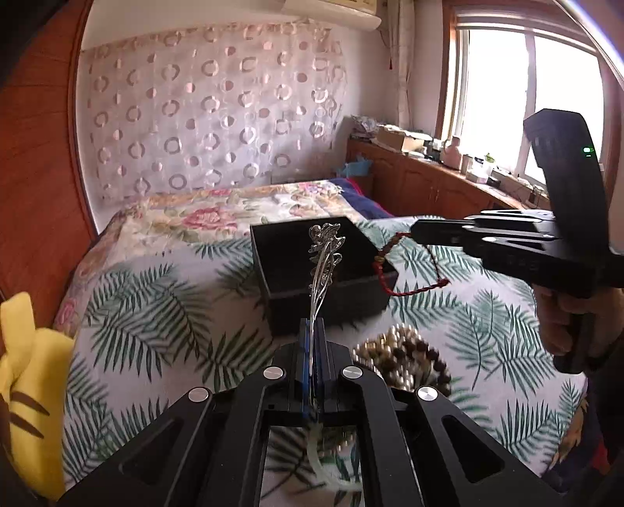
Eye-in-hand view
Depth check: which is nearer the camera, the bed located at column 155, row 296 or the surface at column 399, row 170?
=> The bed located at column 155, row 296
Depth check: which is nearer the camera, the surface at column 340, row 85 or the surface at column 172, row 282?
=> The surface at column 172, row 282
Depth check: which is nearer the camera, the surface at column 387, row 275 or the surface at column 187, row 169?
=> The surface at column 387, row 275
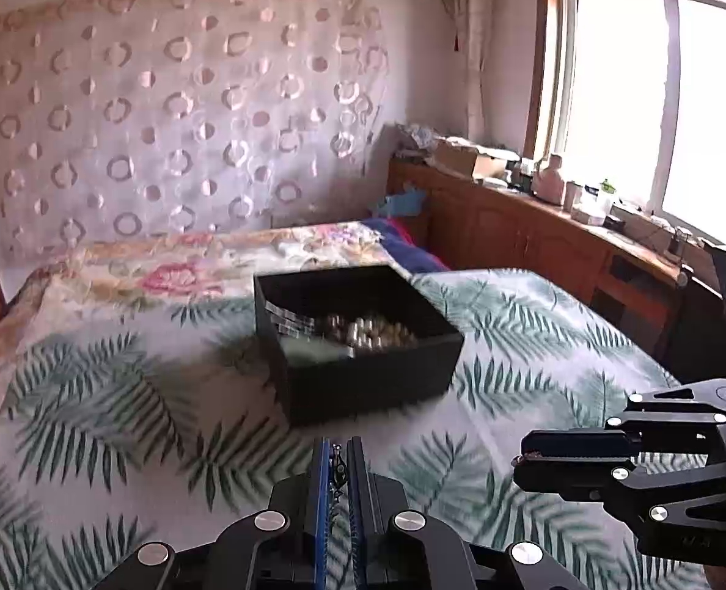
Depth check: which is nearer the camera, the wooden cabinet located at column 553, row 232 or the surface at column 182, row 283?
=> The surface at column 182, row 283
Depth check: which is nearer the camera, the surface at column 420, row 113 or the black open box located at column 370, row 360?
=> The black open box located at column 370, row 360
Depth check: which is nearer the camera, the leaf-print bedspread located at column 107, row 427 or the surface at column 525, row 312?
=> The leaf-print bedspread located at column 107, row 427
